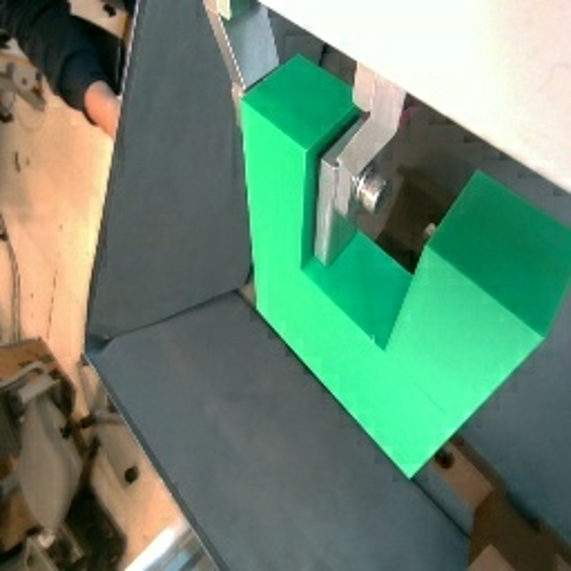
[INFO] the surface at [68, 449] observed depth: 1629 mm
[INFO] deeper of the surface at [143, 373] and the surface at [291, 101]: the surface at [143, 373]
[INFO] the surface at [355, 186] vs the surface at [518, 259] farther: the surface at [355, 186]
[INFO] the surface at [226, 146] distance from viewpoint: 451 mm
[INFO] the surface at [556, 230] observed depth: 93 mm
